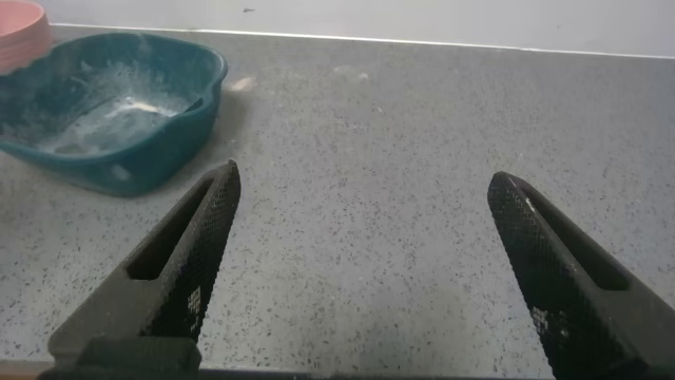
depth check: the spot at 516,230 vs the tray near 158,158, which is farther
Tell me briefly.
That would be the tray near 158,158.

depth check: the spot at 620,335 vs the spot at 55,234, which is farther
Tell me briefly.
That would be the spot at 55,234.

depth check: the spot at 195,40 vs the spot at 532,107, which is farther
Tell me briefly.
That would be the spot at 195,40.

